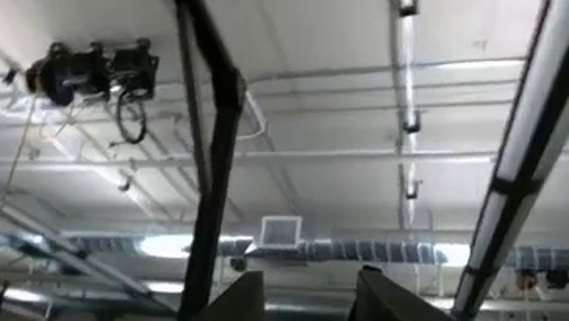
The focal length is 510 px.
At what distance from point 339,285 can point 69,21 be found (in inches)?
146.27

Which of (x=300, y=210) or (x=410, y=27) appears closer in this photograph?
(x=410, y=27)

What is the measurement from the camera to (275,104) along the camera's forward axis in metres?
3.03

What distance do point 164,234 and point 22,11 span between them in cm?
236.7

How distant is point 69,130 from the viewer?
3302 millimetres

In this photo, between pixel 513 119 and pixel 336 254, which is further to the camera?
pixel 336 254

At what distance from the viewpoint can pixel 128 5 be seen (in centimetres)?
246.4

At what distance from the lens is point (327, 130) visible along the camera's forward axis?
323.7cm

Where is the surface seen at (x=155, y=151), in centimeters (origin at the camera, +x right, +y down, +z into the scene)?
(-90.3, -6.4, 350.7)

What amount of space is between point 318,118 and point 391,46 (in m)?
0.71

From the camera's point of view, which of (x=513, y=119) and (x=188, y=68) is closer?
(x=188, y=68)

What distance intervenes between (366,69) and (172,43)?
102.5cm

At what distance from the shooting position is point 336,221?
4264mm

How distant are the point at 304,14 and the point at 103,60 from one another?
3.547ft

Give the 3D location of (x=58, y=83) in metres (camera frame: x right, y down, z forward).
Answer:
(-1.191, -0.403, 2.639)

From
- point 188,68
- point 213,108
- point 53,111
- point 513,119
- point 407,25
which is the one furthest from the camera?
point 53,111

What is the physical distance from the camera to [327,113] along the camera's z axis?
10.114 feet

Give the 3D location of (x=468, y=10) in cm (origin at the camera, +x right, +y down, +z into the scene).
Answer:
(81.9, -66.8, 237.0)

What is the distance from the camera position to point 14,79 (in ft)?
9.47

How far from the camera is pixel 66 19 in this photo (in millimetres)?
2546

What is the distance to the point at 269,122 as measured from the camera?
10.466 feet

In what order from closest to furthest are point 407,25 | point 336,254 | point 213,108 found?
1. point 213,108
2. point 407,25
3. point 336,254

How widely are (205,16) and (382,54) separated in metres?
1.99
